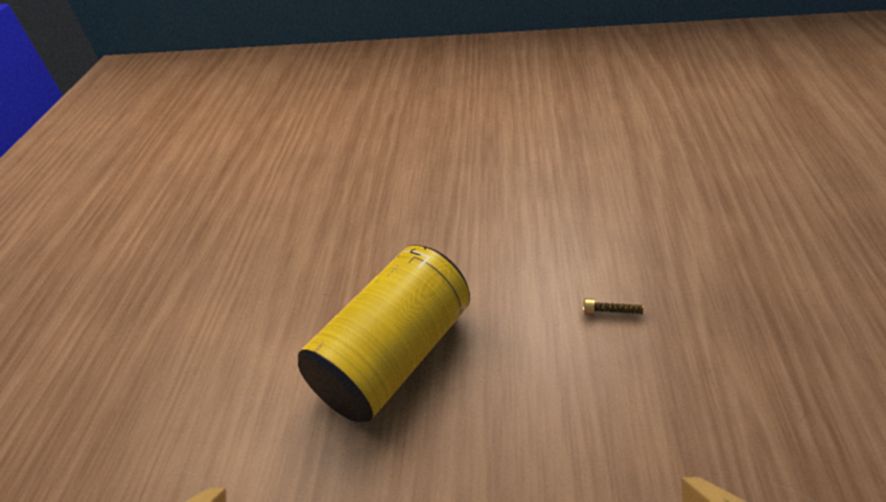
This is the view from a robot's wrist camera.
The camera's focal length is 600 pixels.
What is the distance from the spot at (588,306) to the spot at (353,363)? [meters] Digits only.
0.188
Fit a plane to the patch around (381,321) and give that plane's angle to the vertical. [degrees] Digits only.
69
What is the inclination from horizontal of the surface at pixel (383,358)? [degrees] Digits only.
52
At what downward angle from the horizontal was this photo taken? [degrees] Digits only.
44
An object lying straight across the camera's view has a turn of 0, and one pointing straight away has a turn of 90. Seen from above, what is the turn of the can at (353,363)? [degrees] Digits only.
54
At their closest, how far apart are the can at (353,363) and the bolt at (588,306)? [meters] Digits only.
0.088
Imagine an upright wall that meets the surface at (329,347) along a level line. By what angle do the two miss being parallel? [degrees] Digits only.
86
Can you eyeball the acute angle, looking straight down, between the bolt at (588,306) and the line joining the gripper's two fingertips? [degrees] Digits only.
10
